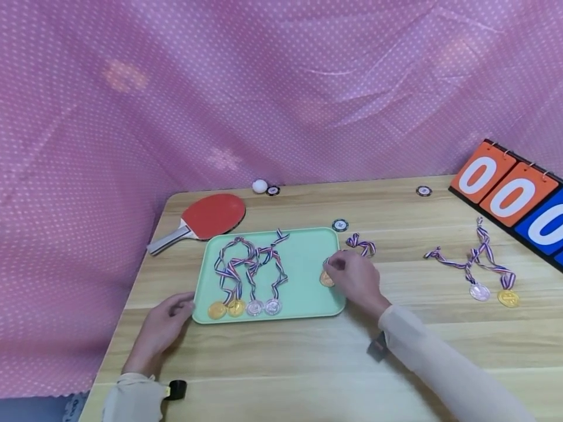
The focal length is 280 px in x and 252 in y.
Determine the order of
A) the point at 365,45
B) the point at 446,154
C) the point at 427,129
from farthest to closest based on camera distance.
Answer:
the point at 446,154 → the point at 427,129 → the point at 365,45

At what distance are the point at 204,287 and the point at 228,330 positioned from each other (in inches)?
4.38

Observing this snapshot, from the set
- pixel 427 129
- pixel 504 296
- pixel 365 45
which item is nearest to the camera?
pixel 365 45

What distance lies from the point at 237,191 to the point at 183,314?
38.0 cm

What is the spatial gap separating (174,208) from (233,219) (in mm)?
186

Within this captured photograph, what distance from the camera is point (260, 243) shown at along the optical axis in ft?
2.175

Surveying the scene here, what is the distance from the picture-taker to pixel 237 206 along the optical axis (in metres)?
0.749

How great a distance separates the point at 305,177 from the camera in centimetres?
76.1

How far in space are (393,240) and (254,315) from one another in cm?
34.5

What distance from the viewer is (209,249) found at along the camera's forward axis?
0.676 meters

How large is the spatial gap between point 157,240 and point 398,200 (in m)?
0.608

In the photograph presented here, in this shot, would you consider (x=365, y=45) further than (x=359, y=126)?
No

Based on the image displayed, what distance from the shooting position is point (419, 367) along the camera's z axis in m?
0.385

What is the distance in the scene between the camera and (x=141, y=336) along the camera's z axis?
0.503 meters

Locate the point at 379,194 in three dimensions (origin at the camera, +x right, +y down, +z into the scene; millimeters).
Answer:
(259, -49, 718)

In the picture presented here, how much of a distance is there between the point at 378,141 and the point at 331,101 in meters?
0.167

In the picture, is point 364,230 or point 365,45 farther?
point 364,230

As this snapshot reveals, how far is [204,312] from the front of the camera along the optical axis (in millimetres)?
584

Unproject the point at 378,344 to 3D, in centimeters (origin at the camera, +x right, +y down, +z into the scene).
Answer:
(15.7, 24.1, 44.3)

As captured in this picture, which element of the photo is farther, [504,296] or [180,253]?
[180,253]

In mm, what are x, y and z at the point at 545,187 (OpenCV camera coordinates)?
(510, -51, 489)

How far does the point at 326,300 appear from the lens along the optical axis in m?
0.546

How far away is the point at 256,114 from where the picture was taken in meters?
0.594
